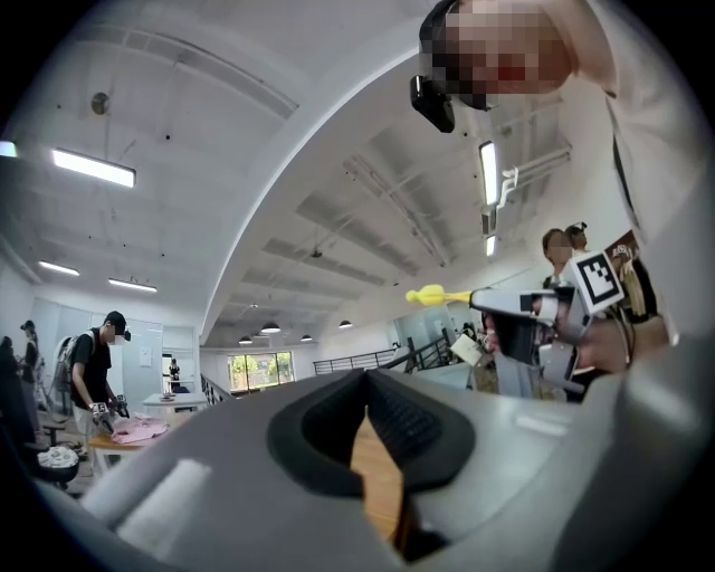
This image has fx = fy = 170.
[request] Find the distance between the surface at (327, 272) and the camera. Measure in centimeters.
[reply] Its depth is about 516.4 centimeters.
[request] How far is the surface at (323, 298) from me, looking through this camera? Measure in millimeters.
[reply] 6803 millimeters or so.
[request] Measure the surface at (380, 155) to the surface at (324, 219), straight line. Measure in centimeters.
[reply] It comes to 154.0 centimeters.
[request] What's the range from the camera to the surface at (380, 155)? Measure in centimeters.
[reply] Somewhere near 199.0 centimeters.
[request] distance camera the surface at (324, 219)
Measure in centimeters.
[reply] Looks like 306.6 centimeters.
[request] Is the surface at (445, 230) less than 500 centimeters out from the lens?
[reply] yep
